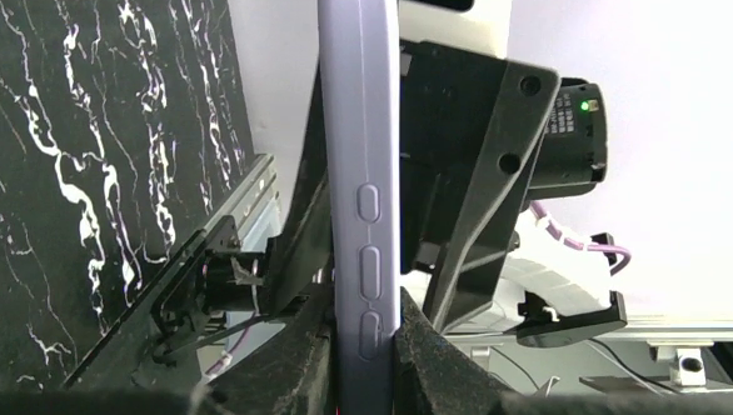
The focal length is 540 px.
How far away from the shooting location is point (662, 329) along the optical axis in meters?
0.842

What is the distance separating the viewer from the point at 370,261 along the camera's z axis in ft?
0.317

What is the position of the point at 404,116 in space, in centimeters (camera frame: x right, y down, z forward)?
(1.6, -3.8, 23.2)

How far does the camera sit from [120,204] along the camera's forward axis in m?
0.423

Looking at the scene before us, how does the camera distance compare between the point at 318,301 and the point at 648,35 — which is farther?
the point at 648,35

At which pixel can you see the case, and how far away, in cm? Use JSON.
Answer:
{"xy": [360, 171], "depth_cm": 9.2}

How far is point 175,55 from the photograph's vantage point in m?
0.527

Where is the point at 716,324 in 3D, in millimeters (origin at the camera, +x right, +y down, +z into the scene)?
(557, 186, 843)

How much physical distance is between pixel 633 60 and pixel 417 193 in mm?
595

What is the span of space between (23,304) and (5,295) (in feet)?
0.048

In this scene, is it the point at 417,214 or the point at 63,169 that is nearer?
the point at 417,214

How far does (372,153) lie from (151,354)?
1.413 ft

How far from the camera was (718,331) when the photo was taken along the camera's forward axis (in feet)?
2.747

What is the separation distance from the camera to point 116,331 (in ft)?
1.351

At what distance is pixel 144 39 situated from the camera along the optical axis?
1.544 feet

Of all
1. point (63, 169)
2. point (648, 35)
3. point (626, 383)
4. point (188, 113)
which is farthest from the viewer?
point (626, 383)

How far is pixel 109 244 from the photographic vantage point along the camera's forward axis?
1.329 ft

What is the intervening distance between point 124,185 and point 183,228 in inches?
4.14
